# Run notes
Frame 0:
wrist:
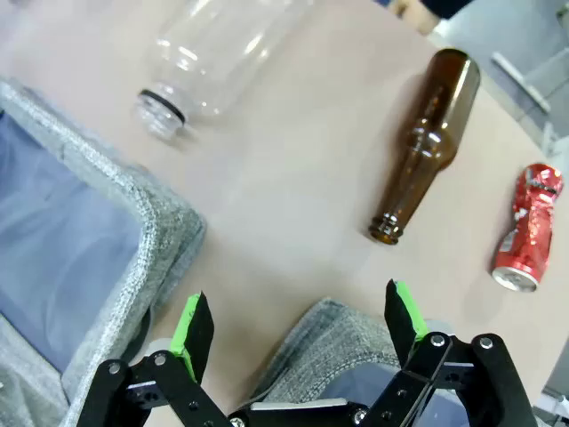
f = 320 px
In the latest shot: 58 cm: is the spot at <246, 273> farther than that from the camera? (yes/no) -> no
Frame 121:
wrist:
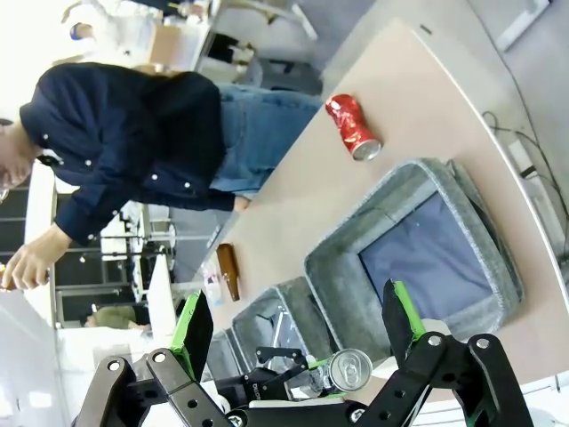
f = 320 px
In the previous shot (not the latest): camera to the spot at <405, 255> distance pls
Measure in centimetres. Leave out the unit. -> 26.3
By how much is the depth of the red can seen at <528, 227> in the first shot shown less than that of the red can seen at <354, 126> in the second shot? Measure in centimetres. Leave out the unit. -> 27.3
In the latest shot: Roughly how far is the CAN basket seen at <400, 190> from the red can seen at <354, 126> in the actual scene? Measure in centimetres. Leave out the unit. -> 15.3
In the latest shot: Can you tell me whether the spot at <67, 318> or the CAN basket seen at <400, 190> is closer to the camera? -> CAN basket seen at <400, 190>
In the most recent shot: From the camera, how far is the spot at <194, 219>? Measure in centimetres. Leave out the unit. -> 387.7
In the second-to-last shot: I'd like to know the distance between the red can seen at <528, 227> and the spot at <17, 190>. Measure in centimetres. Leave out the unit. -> 47.5
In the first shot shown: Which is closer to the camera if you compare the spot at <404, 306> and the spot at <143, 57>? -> spot at <404, 306>
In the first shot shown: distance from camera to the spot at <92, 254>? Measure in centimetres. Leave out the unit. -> 22.8
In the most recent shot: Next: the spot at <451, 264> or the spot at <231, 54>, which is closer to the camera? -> spot at <451, 264>
